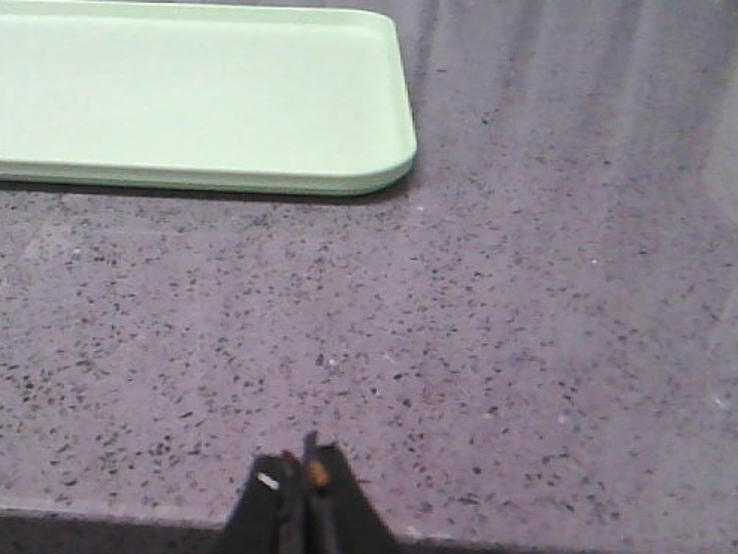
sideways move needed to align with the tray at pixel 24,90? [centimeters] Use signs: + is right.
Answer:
-14.5
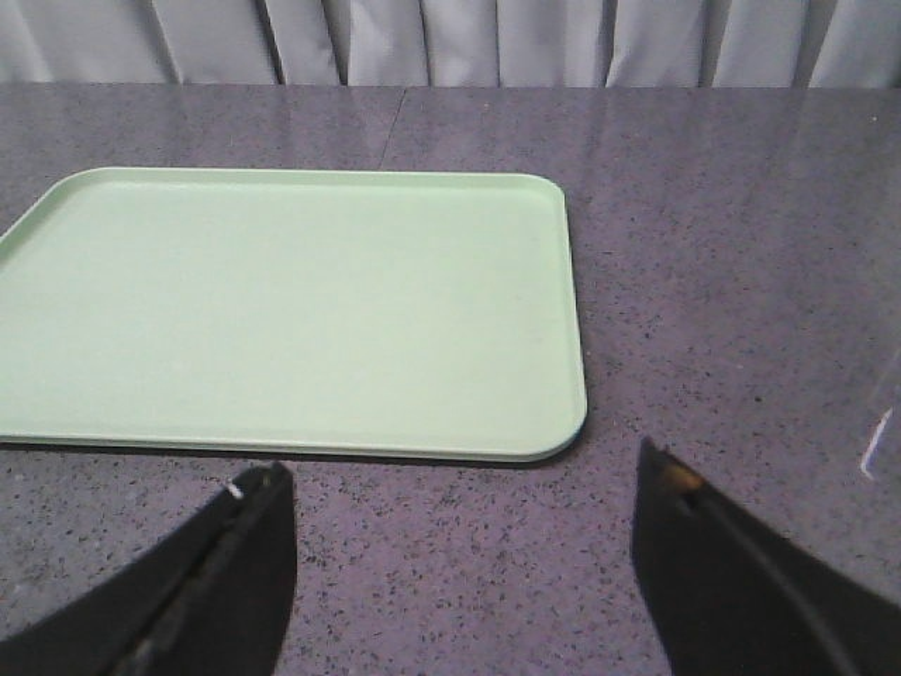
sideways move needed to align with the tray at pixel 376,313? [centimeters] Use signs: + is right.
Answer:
-4.6
